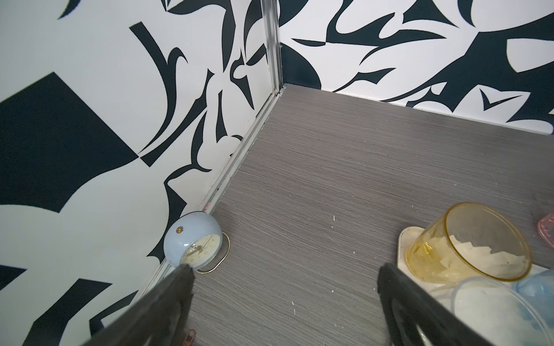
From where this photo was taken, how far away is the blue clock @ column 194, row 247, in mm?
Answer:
301mm
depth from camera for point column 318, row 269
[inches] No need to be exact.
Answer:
13in
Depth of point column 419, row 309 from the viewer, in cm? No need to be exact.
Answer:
7cm
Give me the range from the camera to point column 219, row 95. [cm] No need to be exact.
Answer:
44cm
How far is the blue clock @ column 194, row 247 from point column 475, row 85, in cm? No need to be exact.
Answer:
69cm
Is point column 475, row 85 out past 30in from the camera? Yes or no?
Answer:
no
